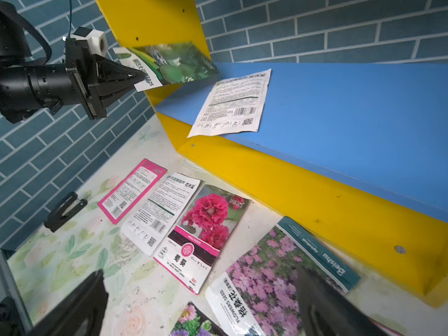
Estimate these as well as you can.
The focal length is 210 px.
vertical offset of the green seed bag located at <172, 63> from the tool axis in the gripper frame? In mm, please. up: 69 mm
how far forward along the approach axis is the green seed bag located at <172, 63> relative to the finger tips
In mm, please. approx. 325 mm
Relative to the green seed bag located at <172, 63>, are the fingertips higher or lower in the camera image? lower
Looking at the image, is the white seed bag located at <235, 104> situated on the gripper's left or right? right
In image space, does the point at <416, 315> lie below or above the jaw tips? below
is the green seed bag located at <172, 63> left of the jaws yes
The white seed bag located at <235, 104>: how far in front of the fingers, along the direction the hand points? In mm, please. approx. 298 mm
